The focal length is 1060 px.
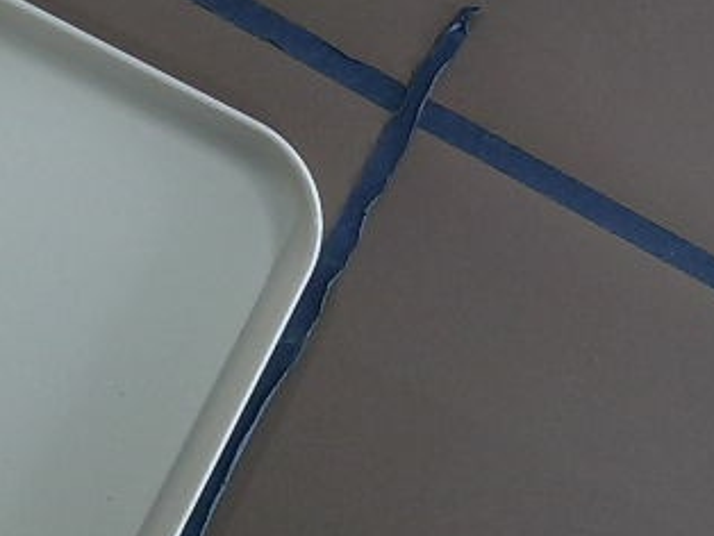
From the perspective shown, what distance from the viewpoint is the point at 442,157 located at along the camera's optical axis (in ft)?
1.121

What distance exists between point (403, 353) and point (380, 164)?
0.200ft

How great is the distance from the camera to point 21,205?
32.2 cm

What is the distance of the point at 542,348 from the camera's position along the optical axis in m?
0.344

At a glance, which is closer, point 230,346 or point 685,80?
point 230,346

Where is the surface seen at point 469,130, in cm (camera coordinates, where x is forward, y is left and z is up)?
(34.3, -3.7, 4.5)

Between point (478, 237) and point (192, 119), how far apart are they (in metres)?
0.098

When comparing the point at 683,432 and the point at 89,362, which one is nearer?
the point at 89,362

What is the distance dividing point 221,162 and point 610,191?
128 millimetres

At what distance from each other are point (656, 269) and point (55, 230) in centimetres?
19.2

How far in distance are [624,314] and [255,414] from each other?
0.410 ft

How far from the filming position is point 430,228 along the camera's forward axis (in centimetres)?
34.0

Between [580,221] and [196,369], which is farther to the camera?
[580,221]

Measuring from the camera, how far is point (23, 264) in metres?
0.322

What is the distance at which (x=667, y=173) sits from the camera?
35.2cm

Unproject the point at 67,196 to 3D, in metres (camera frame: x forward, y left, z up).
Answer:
(0.324, 0.086, 0.021)

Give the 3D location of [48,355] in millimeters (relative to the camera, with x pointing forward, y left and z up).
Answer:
(321, 91, -26)

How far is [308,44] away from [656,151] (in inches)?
4.78

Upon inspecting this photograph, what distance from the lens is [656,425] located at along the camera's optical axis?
34.8 cm

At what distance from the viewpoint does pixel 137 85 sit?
32.4 cm

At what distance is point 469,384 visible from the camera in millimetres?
340
